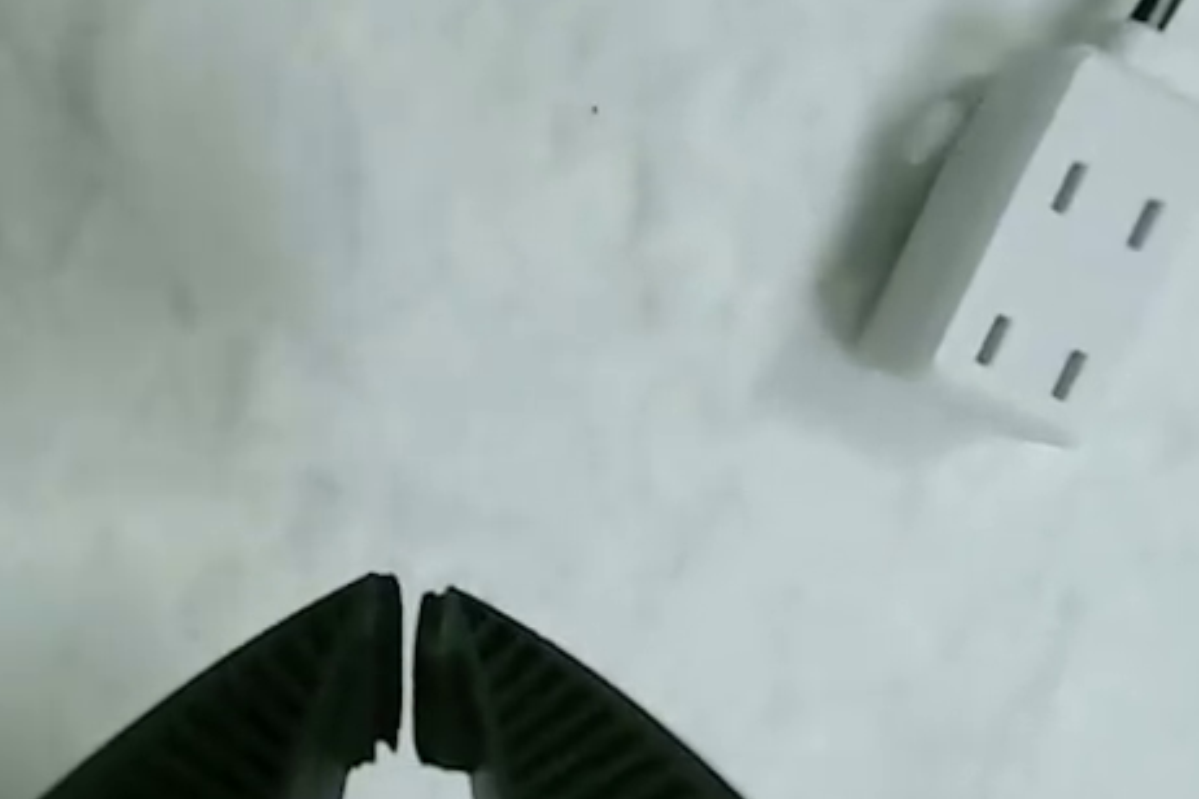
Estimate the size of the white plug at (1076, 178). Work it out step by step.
Actual span ~ 6.1 cm
Edge pixels: (964, 403), (1151, 29)
Apparent span = sqrt((1151 - 964)**2 + (403 - 29)**2) = 418 px
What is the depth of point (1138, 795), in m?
0.194
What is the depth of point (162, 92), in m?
0.166
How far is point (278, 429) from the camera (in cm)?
17.5
